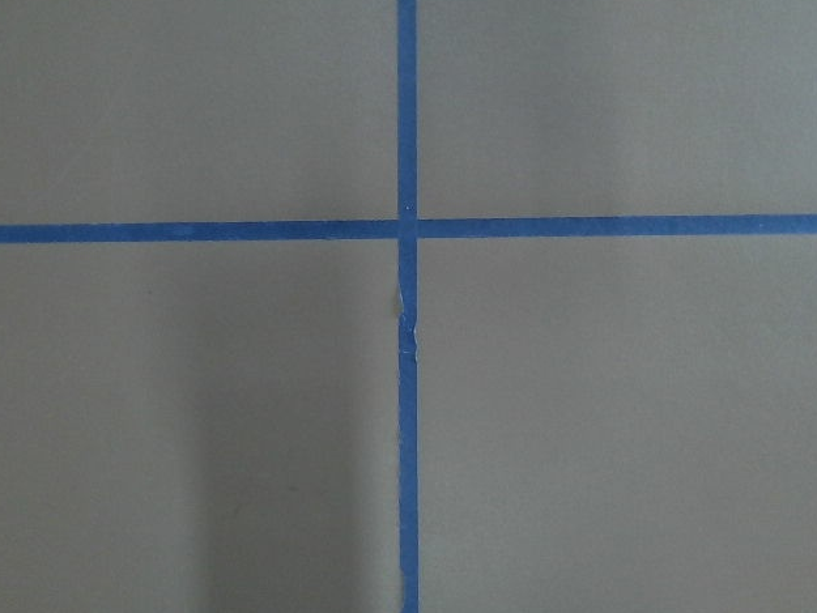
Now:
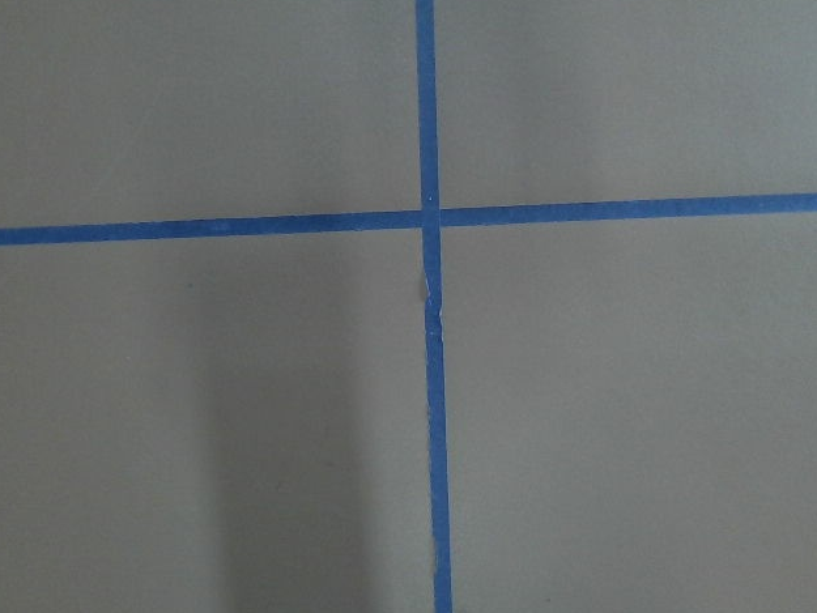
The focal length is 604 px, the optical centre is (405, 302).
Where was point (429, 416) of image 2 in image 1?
[400, 440]
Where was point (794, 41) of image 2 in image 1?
[801, 51]
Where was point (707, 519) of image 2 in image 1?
[695, 560]
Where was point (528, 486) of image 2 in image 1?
[504, 519]
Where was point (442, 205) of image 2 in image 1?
[420, 215]
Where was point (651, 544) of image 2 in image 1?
[634, 585]
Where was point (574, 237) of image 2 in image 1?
[560, 253]
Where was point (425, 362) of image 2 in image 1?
[397, 383]
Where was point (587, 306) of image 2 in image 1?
[572, 328]
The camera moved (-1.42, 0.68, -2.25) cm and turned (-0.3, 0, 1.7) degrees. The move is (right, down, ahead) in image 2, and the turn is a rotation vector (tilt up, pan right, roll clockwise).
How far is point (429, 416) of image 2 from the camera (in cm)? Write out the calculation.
In image 1: (400, 440)
Lens distortion: small
Without the rotation = (400, 440) rotated by (0.3, 0, -1.7) degrees = (404, 437)
Parallax in x = 404 - 429 = -25 px
Pixels from centre = 404 - 405 = -1 px
Depth = (focal length × move right - pixels from centre × move ahead) / parallax = (604 × (-1.42) - (-1) × (-2.25)) / (-25) = (-857.68 - 2.25) / (-25) = -859.93 / (-25) = 34.4 cm
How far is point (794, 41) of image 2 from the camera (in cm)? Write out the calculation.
In image 1: (801, 51)
Lens distortion: small
Without the rotation = (801, 51) rotated by (0.3, 0, -1.7) degrees = (794, 36)
Parallax in y = 36 - 41 = -5 px, too small to triangulate
Estimated depth ≈ 33.0 cm
